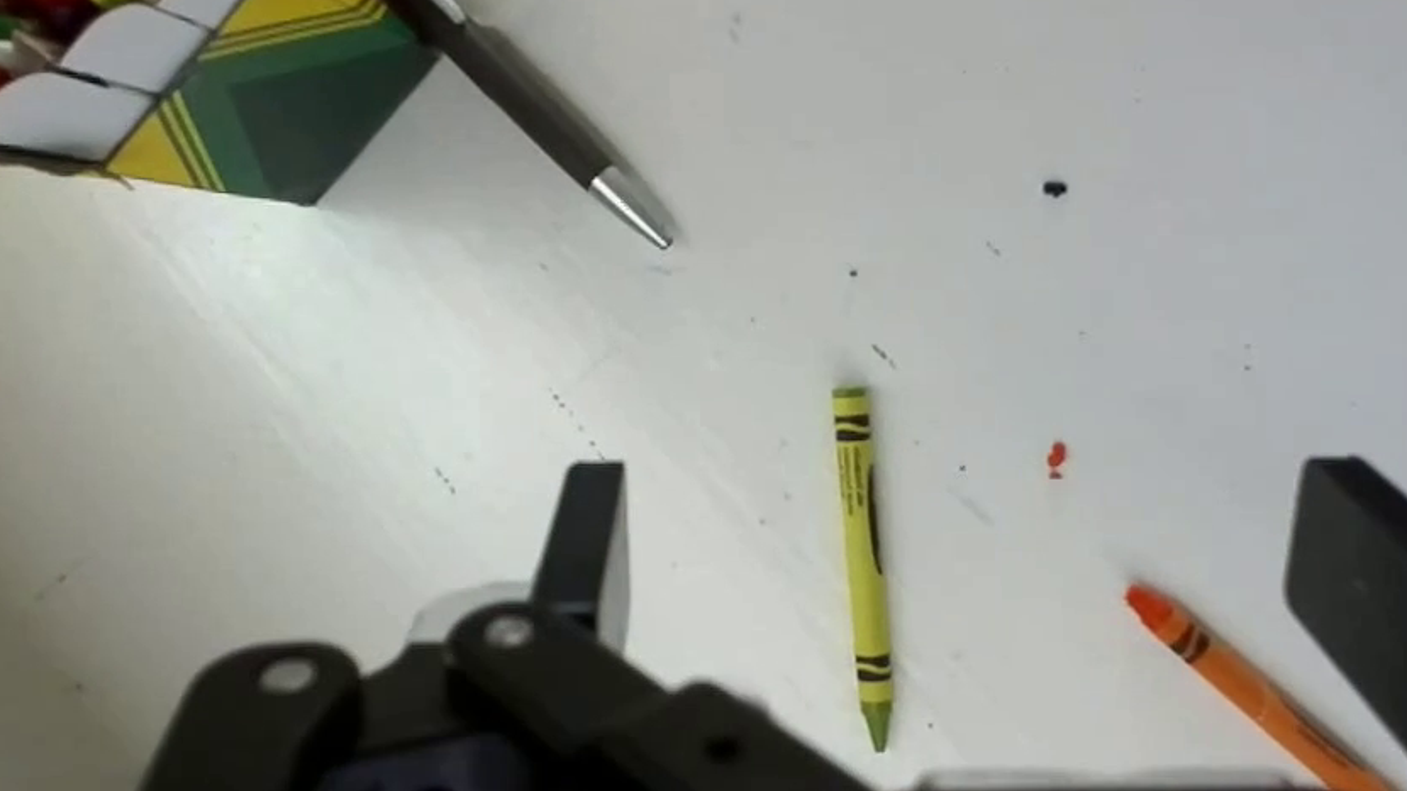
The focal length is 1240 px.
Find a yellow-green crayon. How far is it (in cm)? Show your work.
Position in the image: (863, 559)
Edges: (850, 385), (880, 751)
Span in the image = √((880 − 850)² + (751 − 385)²) = 367 px
Real span ≈ 9.2 cm
Depth = focal length × real span / span in the image = 1240 × 9.2 / 367 = 31.1 cm
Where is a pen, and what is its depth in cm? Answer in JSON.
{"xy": [494, 87], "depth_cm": 31.6}
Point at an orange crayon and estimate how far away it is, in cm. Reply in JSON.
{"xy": [1258, 696], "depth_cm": 29.4}
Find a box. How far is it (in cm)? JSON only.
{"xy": [292, 100], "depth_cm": 28.7}
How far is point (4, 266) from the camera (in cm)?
35.1
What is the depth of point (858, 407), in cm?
30.6
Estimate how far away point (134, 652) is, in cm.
34.7
